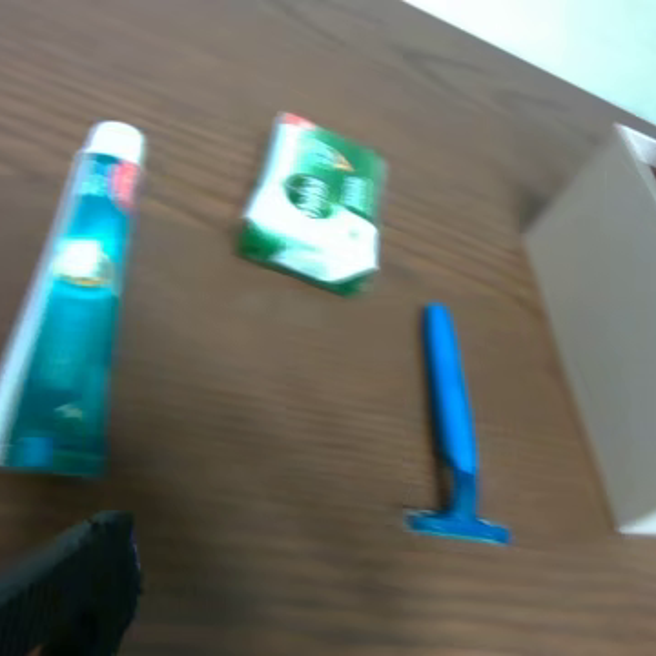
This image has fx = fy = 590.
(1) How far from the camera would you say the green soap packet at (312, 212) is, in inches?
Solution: 10.1 inches
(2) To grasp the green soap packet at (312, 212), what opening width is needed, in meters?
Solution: 0.056 meters
